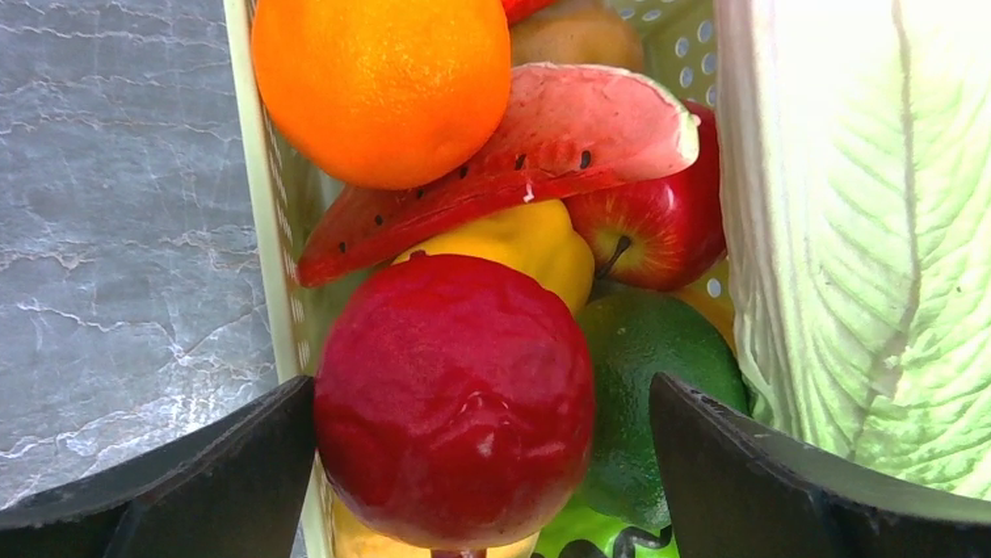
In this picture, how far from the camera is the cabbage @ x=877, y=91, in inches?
~5.3 in

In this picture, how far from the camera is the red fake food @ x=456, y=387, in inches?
~4.6 in

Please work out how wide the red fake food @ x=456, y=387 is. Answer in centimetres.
~6.7 cm

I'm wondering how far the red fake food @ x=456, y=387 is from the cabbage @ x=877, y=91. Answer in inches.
~4.8 in

